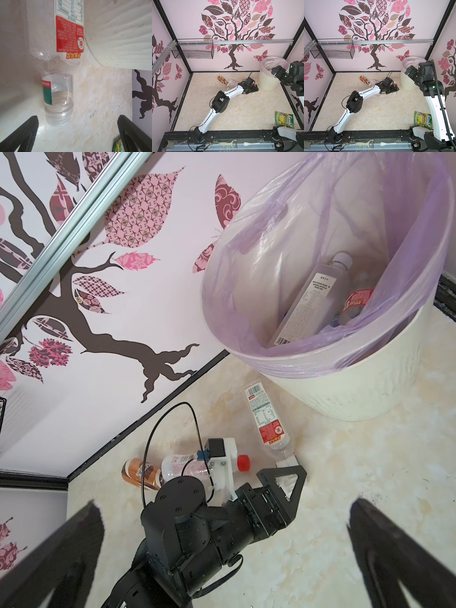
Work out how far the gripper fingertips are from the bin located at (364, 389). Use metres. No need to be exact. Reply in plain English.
Around 0.27m, I'd say.
